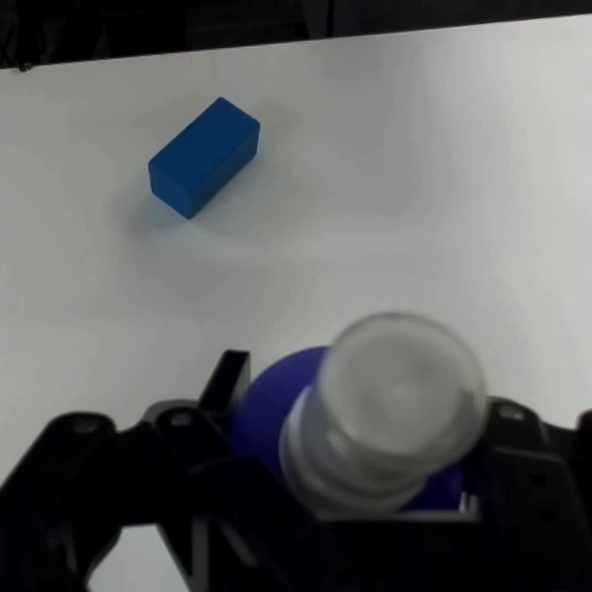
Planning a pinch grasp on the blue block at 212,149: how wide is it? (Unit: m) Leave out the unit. 0.037
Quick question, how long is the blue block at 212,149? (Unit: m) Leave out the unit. 0.067
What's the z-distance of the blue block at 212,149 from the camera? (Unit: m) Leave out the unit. 0.327
